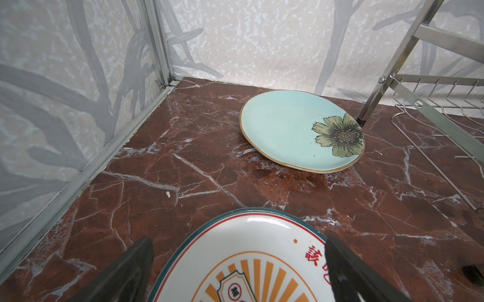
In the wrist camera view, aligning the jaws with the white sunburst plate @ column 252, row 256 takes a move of one centimetre to the right and seven centimetres down.
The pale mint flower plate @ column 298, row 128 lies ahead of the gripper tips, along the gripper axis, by twenty-two centimetres.
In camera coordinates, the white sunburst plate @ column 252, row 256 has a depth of sixteen centimetres.
